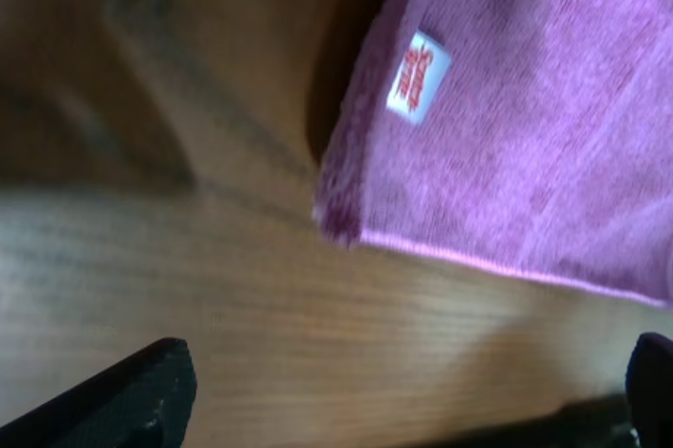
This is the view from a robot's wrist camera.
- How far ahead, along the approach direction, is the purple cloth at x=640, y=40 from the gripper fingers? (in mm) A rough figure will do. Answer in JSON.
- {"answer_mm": 126}
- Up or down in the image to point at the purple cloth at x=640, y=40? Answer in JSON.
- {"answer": "up"}
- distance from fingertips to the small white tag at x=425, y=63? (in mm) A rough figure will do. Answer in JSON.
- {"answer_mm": 76}
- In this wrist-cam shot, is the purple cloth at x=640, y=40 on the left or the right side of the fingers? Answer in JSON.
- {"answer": "right"}
